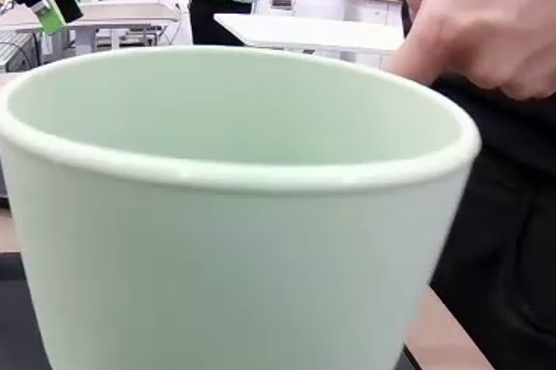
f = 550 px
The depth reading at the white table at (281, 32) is 134.0 cm.
